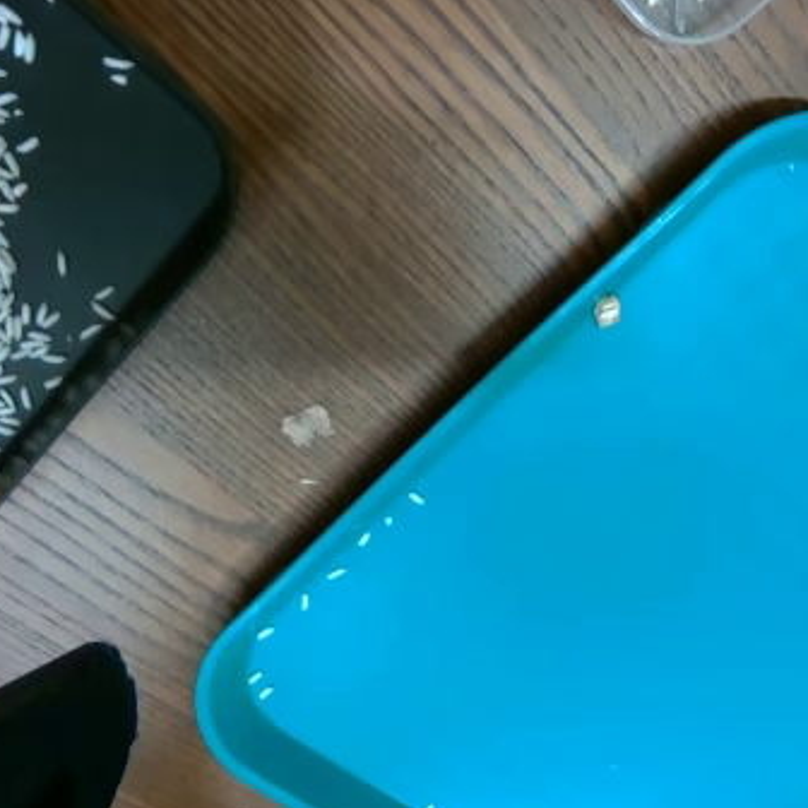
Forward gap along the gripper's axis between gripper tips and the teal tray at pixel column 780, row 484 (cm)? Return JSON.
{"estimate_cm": 17.0}
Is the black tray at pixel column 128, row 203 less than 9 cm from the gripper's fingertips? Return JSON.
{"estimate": false}
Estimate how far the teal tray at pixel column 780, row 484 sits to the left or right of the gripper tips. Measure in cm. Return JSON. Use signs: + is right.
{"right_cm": 9.8}
